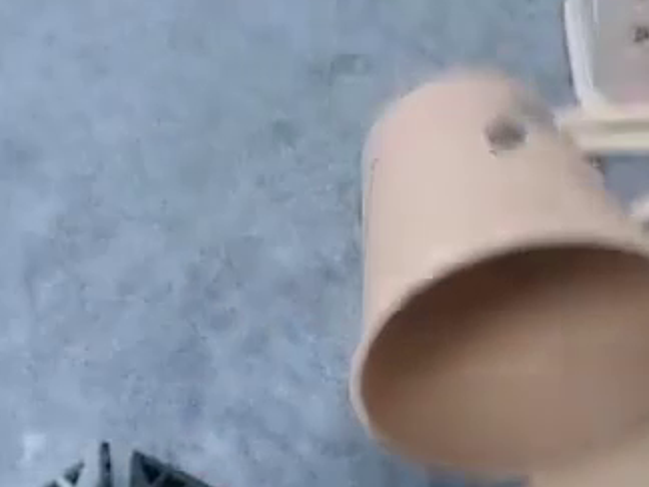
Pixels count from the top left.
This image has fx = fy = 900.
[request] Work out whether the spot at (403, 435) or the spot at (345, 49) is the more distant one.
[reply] spot at (345, 49)
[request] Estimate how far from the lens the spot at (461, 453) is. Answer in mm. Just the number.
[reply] 217
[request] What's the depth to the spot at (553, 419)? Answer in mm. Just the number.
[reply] 222
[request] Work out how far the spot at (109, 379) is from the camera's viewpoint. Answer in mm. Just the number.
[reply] 247
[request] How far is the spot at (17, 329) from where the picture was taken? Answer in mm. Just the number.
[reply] 261
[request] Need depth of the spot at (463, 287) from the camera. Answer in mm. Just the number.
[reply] 232
